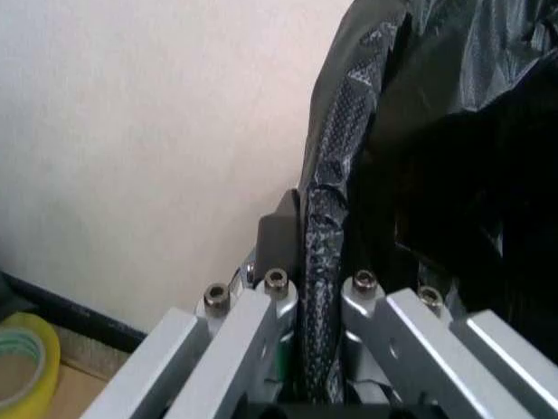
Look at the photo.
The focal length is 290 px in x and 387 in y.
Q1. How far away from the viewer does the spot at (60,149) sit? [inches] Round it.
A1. It's 16 inches away.

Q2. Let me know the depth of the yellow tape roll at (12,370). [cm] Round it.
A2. Maybe 40 centimeters.

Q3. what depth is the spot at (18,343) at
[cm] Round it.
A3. The camera is 41 centimeters from the spot at (18,343).

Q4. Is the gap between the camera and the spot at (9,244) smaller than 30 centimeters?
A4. No

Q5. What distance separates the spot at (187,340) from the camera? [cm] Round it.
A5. About 7 centimeters.

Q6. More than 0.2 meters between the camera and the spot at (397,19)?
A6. No

